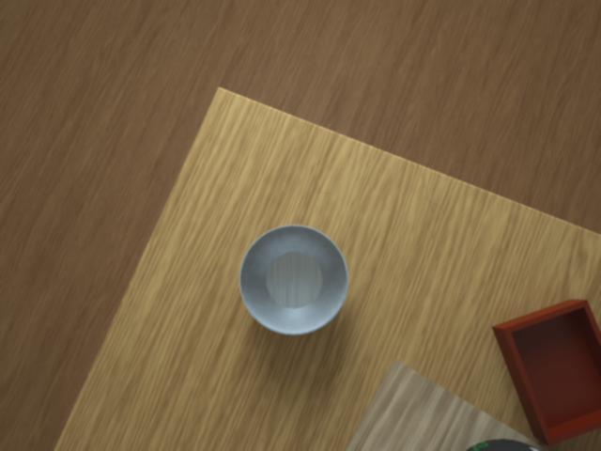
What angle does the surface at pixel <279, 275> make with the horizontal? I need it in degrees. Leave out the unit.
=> 0
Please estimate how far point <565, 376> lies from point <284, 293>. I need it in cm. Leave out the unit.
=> 26.0
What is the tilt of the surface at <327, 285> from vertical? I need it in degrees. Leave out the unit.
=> 41
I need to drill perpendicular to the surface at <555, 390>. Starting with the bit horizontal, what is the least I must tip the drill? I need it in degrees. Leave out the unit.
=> 90
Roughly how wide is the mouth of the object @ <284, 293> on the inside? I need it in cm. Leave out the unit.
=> 8.9
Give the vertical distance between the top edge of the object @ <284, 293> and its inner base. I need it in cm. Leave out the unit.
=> 3.7
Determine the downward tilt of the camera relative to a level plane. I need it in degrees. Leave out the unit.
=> 82
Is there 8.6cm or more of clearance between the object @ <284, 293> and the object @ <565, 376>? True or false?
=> true
